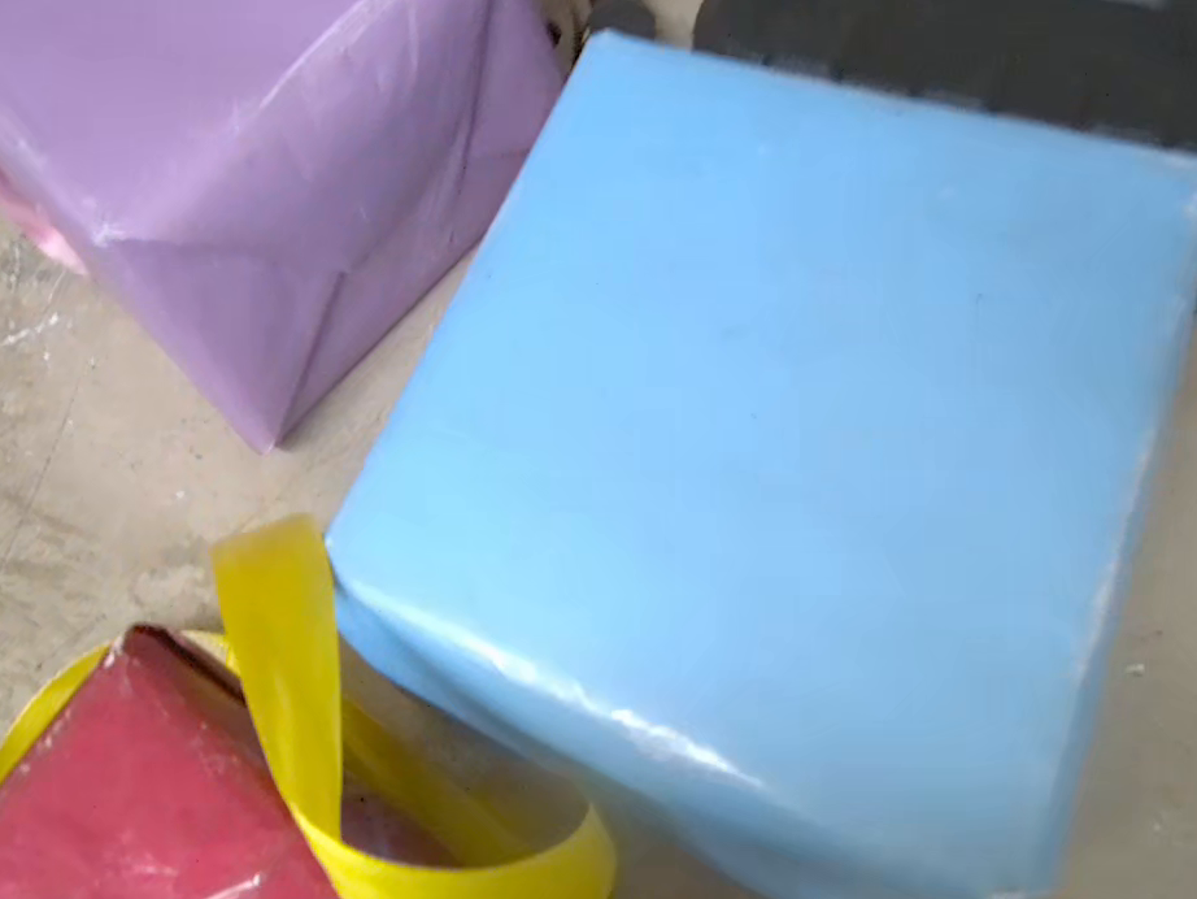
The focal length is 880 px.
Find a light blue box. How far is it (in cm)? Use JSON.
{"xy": [735, 533], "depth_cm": 14.5}
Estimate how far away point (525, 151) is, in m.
0.267
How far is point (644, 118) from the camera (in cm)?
17.9
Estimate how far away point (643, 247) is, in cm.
16.8
